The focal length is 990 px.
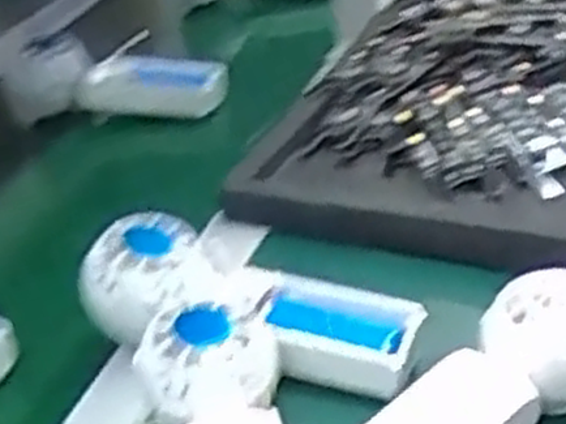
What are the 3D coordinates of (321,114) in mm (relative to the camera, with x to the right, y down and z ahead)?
(26, -66, 687)

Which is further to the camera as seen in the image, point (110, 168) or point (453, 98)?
point (110, 168)

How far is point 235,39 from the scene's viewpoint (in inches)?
38.62

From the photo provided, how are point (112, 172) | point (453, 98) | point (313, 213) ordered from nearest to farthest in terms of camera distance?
1. point (313, 213)
2. point (453, 98)
3. point (112, 172)

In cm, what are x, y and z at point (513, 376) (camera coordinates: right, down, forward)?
(10.0, 7.2, 42.9)

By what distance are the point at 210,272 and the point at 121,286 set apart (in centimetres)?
4.6

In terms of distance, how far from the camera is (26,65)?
0.795 m

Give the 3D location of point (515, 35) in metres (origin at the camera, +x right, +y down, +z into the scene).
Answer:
(0.156, -0.117, 0.684)

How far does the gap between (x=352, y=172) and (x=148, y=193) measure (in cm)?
19.0

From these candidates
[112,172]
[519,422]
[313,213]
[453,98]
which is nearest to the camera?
[519,422]

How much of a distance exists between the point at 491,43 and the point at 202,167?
232 mm

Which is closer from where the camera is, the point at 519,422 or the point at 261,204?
the point at 519,422

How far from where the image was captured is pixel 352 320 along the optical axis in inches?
19.70

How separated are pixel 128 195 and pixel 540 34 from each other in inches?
12.49

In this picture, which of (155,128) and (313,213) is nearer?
(313,213)

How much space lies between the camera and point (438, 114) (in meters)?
0.650

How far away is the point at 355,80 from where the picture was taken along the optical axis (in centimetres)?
70.7

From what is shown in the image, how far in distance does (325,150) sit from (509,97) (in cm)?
12.4

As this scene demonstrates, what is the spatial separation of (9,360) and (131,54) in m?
0.359

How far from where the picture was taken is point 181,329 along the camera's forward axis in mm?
436

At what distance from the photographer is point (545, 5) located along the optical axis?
72.1 cm

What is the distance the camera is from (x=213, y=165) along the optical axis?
0.771 metres

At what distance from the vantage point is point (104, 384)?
487 mm
